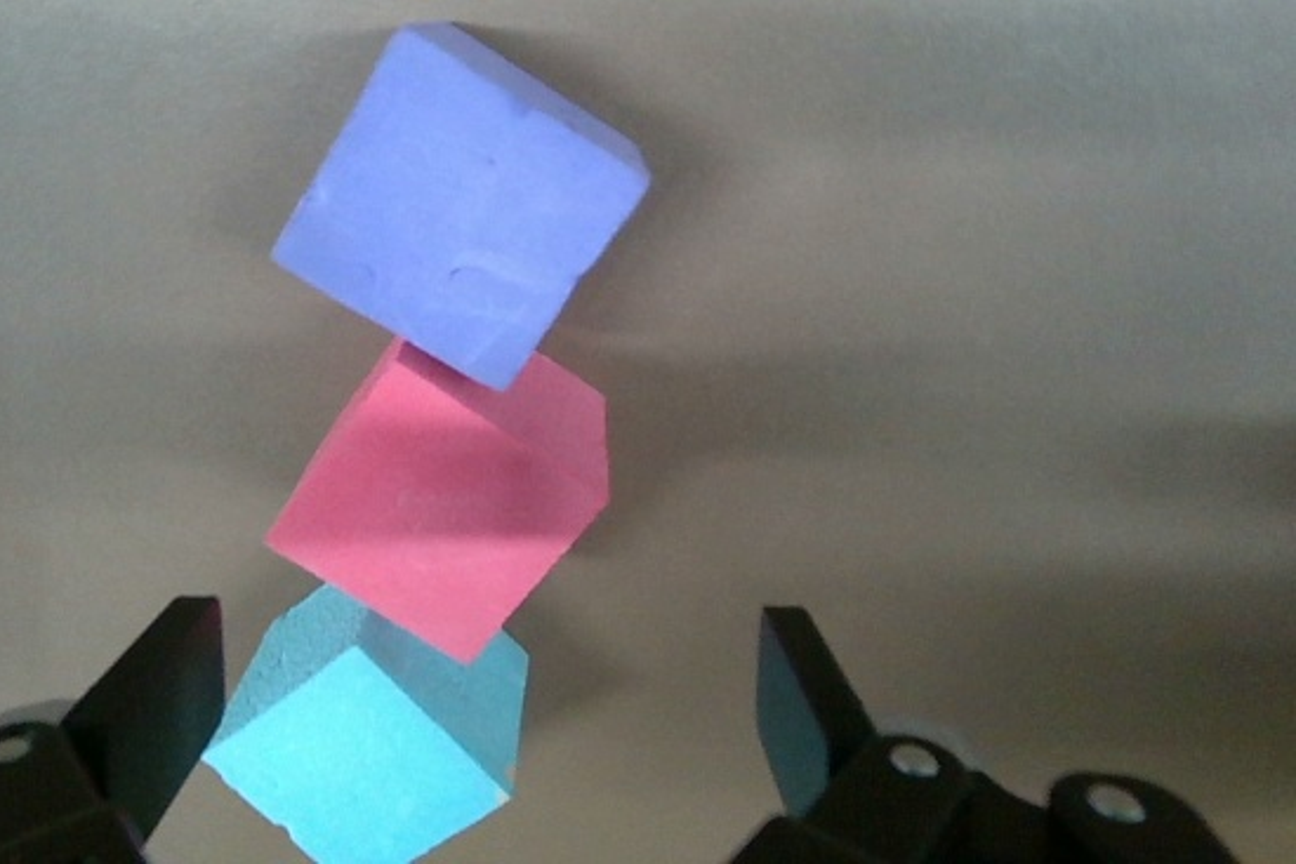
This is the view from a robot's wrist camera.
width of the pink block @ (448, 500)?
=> 62 mm.
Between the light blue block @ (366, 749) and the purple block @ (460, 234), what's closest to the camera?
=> The purple block.
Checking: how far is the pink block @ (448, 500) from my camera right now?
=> 212 mm.
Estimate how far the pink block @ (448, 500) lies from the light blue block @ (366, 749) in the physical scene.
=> 79 mm.
